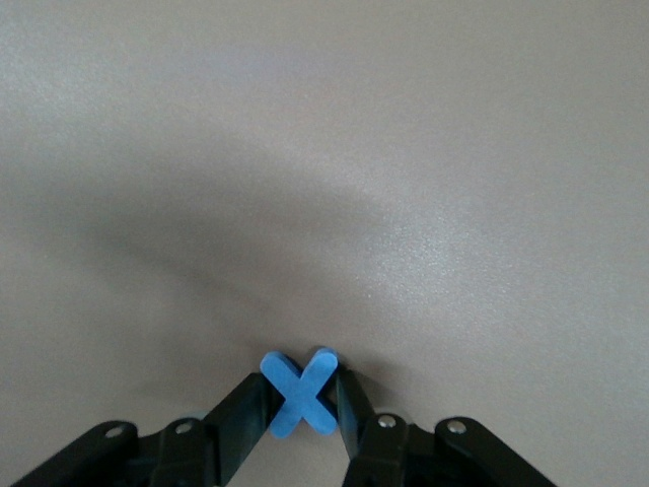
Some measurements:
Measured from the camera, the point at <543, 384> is 16 centimeters away.
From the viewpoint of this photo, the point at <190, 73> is 15 centimeters away.
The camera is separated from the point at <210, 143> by 15 centimeters.
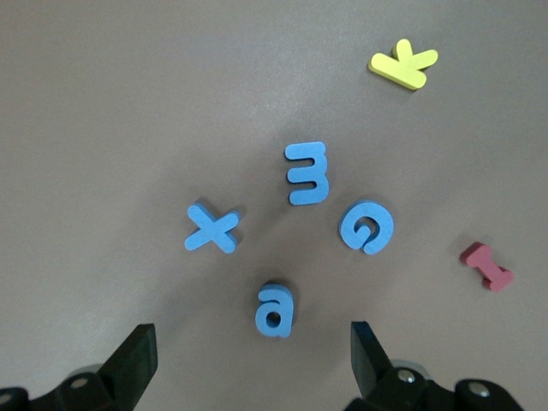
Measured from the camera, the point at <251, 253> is 21 centimeters away.
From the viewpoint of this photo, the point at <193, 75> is 19 centimeters away.
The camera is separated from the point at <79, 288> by 22 centimeters.
